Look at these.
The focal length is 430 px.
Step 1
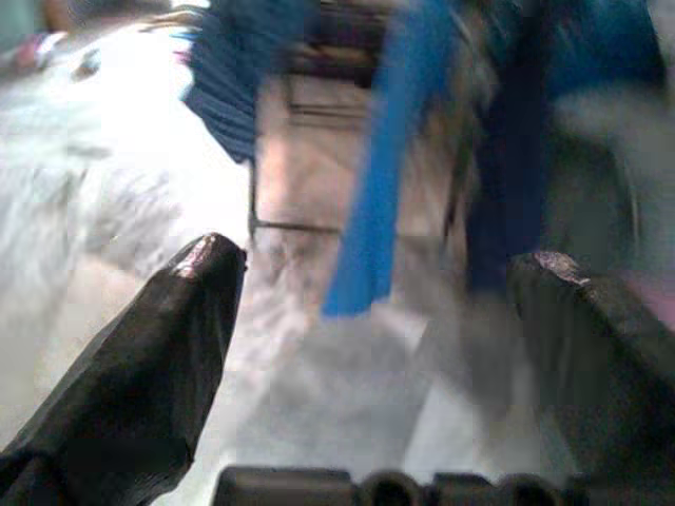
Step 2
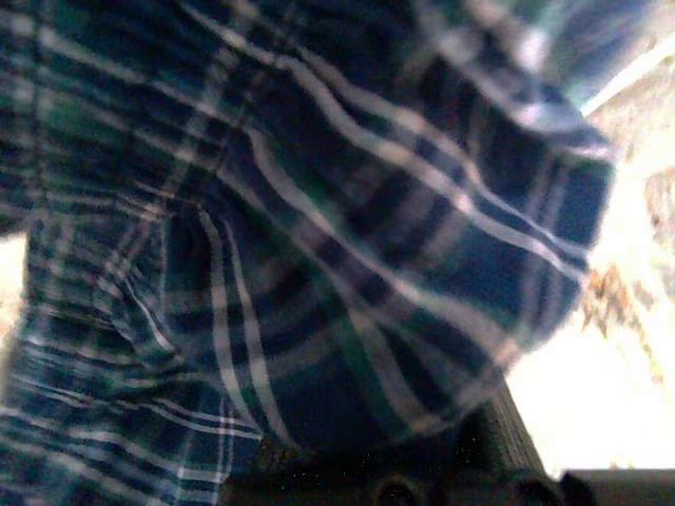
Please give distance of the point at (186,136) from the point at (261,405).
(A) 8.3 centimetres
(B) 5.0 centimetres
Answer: B
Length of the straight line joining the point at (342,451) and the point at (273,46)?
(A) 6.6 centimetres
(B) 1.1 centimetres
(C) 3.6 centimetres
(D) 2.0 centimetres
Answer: A
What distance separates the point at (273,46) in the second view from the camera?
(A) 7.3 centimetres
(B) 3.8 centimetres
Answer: A
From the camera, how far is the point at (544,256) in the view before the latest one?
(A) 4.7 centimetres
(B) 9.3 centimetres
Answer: B
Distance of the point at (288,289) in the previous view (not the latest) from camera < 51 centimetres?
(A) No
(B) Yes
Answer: A
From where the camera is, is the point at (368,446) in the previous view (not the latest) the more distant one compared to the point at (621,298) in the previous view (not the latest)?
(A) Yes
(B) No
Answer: A
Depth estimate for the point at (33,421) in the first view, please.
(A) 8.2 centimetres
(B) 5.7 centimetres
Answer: B
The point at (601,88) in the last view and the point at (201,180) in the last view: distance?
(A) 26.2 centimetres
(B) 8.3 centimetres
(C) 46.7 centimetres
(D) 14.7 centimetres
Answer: B
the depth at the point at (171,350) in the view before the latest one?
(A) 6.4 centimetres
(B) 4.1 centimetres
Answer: A
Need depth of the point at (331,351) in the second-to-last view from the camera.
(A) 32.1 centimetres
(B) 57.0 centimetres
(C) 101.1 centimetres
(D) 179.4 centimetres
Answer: C
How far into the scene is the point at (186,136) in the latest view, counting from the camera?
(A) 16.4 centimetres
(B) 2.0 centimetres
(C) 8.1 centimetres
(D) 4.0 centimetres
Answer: C
